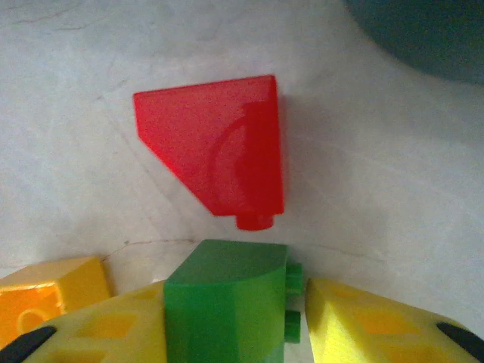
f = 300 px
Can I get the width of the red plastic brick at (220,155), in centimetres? approx. 2.6 cm
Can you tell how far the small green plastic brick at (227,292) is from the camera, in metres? approx. 0.070 m
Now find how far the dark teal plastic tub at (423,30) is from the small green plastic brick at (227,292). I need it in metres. approx. 0.084 m
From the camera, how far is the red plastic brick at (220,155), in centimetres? approx. 6.2 cm
